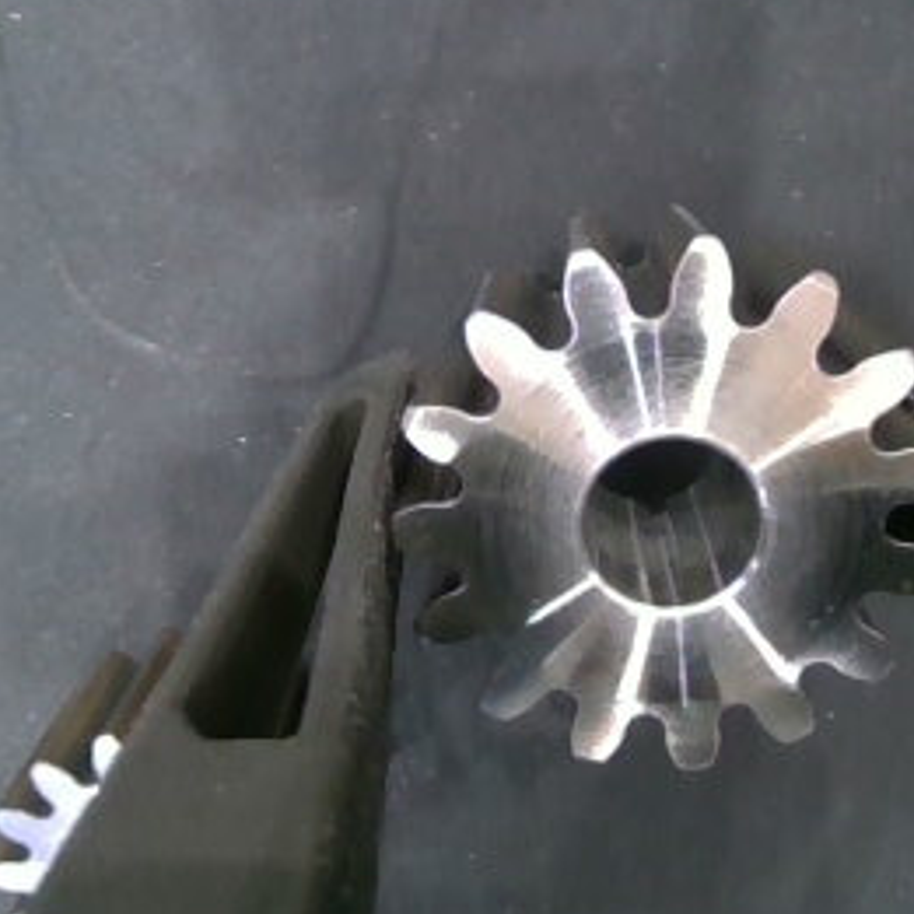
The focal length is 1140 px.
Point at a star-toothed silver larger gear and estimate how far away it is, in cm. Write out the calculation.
Position in the image: (670, 548)
Edges: (652, 715), (700, 234)
Size in the image = √((700 − 652)² + (715 − 234)²) = 483 px
Actual size ≈ 4.3 cm
Depth = focal length × actual size / size in the image = 1140 × 4.3 / 483 = 10.1 cm
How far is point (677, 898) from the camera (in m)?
0.164
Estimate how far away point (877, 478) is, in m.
0.099
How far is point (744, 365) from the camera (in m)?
0.099
